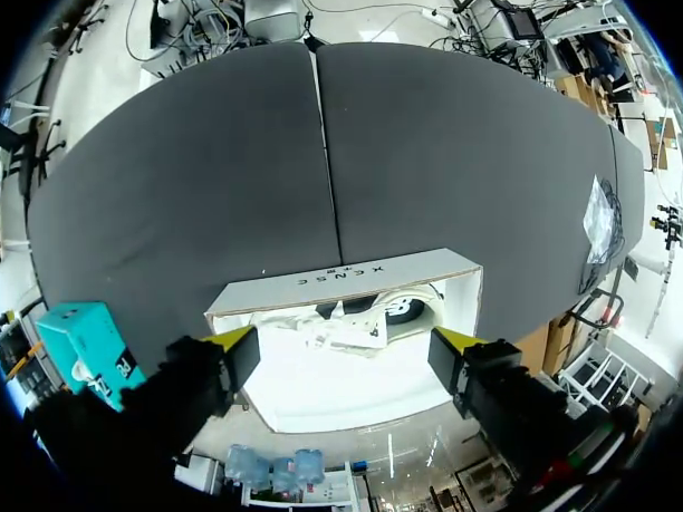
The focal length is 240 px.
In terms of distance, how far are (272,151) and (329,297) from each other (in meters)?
0.22

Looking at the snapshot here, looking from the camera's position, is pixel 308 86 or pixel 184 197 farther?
pixel 184 197

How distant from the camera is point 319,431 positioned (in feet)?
1.16

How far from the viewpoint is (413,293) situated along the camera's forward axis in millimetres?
286

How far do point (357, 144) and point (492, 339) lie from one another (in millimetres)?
529

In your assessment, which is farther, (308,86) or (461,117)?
(461,117)

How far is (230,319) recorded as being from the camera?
314mm

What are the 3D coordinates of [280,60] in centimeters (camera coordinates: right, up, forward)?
(-9.6, 30.4, 26.4)

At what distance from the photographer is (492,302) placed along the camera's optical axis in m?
0.43

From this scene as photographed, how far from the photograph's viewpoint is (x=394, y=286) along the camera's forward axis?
27.8 centimetres

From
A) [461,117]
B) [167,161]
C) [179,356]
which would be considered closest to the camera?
[179,356]

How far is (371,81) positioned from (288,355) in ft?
1.38

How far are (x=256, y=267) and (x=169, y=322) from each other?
0.24 meters

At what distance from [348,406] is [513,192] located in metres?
0.54

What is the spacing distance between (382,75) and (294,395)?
0.62 meters

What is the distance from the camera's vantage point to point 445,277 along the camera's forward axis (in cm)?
28.1

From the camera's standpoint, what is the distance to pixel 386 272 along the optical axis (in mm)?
314

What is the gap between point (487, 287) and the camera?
1.362 feet

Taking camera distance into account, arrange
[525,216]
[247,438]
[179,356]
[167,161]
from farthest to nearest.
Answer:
[247,438] → [525,216] → [167,161] → [179,356]

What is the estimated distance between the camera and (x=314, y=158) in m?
0.32

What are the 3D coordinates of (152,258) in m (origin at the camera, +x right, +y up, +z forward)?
(-0.345, -0.008, 0.328)

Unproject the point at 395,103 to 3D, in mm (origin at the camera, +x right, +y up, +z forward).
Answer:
(85, 237, 303)
